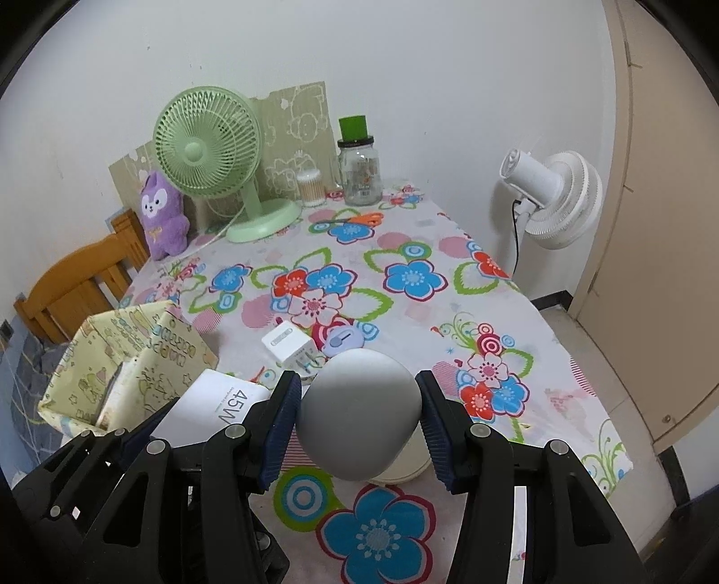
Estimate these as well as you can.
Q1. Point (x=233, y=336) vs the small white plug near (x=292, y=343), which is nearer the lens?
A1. The small white plug near (x=292, y=343)

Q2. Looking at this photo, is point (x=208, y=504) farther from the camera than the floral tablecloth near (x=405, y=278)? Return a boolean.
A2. False

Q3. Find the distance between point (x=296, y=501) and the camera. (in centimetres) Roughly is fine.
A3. About 17 cm

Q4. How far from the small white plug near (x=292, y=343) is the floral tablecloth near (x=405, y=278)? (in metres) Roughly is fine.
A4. About 0.17 m

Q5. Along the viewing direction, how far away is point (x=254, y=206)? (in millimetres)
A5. About 522 mm

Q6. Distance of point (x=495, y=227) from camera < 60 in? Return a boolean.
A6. True

